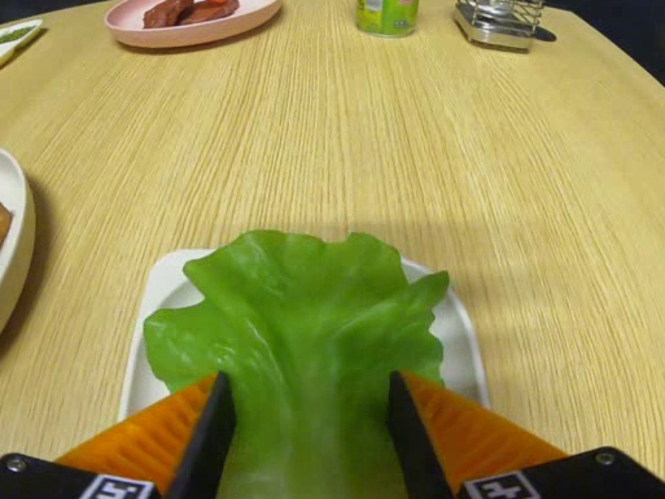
1. Please report the distance between the lens and the large green lettuce leaf near (301, 323). Answer in m. No need to be exact.
0.15 metres.
2. How much farther into the scene does the spot at pixel (173, 219) lie than the white tray near (158, 284)? Answer in m. No need to be exact.
0.04 metres.
3. How far off is the round wooden table near (573, 219) from whoever took this picture? Answer in m. No need to be exact.
0.23 metres.
4. How far is the spot at pixel (338, 144) from where the picture was taken? Answer in m. No need to be exact.
0.27 metres.
5. Who is nearer to the camera, the spot at pixel (556, 472) or the spot at pixel (634, 360)?
The spot at pixel (556, 472).
